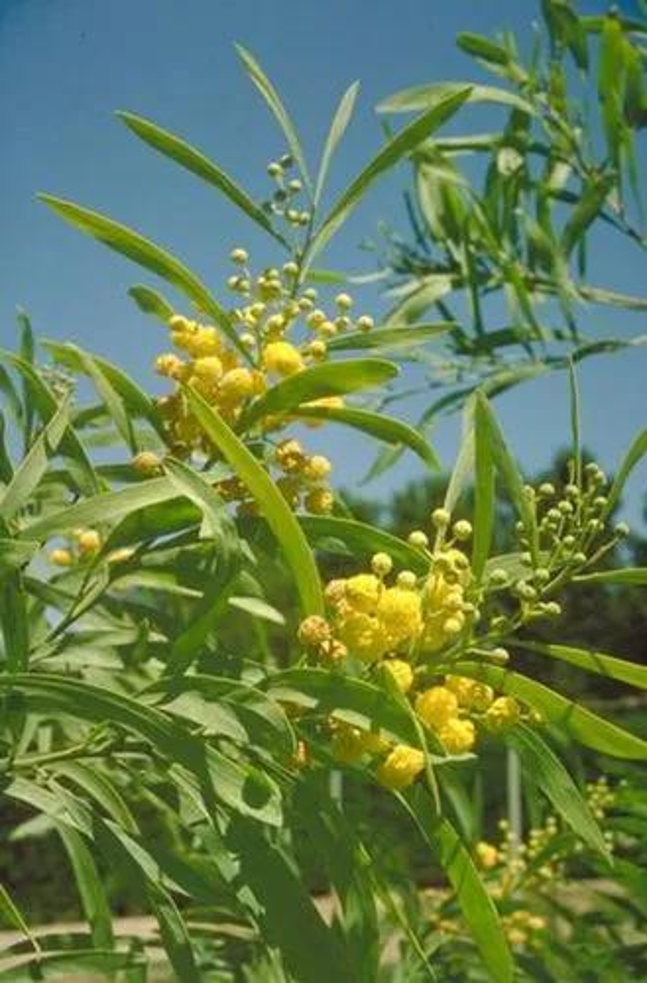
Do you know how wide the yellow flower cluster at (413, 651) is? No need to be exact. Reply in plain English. Close to 2 in.
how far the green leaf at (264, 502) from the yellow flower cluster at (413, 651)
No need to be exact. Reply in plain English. 2 in
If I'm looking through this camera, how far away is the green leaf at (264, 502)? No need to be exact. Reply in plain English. 17 in from the camera.
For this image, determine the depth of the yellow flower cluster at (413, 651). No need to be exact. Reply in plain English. It's 17 in away.
